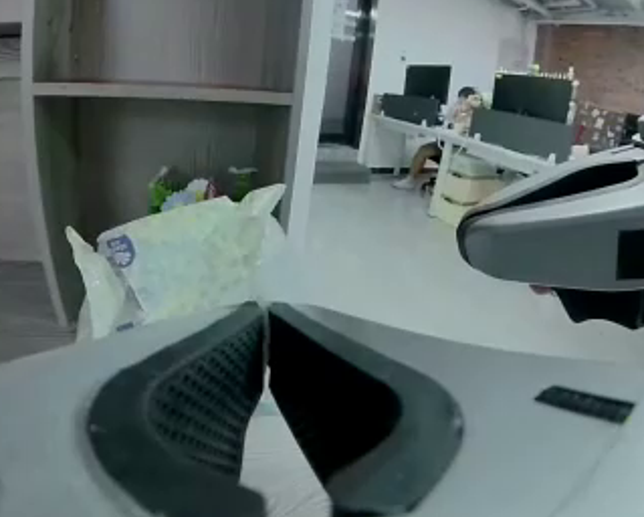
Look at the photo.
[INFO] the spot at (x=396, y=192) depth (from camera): 3.16 m.
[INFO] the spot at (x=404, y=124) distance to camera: 2.67 m.
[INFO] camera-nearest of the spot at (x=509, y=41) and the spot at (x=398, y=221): The spot at (x=398, y=221).
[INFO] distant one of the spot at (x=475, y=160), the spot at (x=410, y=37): The spot at (x=410, y=37).
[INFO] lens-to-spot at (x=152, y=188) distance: 0.30 m.
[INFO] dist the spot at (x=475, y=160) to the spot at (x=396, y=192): 1.01 m.
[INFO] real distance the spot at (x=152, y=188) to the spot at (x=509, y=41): 4.92 m.
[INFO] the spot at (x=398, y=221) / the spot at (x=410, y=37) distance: 2.08 m.
